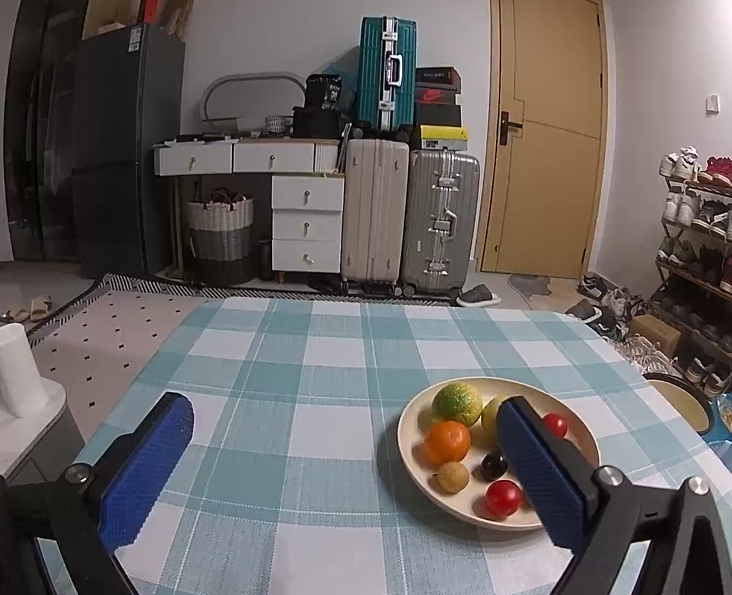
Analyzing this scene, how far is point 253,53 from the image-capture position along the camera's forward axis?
7.381 ft

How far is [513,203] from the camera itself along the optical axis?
2.859 meters

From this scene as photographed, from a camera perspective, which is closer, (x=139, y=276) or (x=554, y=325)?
(x=554, y=325)

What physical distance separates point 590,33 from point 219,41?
3318mm

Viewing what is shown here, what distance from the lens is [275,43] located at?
223.1cm

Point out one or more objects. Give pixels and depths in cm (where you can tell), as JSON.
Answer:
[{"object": "cream plate", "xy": [413, 464]}, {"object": "checked tablecloth", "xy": [295, 393], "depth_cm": 47.7}]

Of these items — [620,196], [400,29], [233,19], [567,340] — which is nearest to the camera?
[567,340]

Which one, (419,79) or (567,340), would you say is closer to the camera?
(567,340)

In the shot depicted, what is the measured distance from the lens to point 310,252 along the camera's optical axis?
2074mm

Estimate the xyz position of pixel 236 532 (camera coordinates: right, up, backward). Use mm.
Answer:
(-114, -216, -268)

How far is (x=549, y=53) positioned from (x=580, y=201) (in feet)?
4.552

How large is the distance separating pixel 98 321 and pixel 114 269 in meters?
0.804

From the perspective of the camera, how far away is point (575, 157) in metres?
2.705

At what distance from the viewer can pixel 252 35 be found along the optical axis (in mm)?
2194

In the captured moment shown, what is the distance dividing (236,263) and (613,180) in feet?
11.004

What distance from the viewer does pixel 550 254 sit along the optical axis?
304.9cm

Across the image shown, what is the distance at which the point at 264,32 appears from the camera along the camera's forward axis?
2192 mm

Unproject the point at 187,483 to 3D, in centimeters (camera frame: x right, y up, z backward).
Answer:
(-18.1, -19.3, -30.8)
